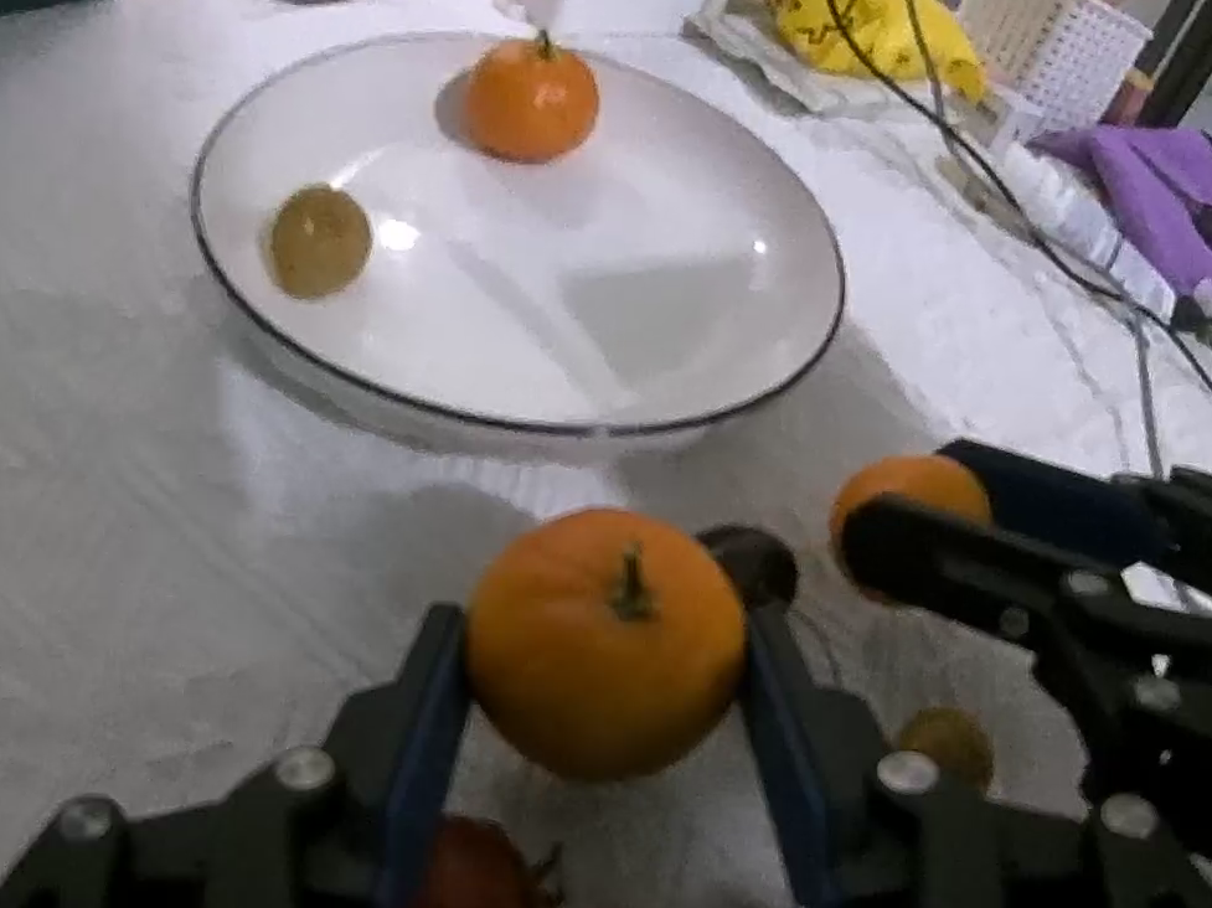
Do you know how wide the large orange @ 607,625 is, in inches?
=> 1.6 in
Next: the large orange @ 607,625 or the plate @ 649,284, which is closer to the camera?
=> The large orange
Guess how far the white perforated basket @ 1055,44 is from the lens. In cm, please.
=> 35.0 cm
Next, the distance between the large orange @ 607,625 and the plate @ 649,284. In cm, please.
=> 13.2 cm
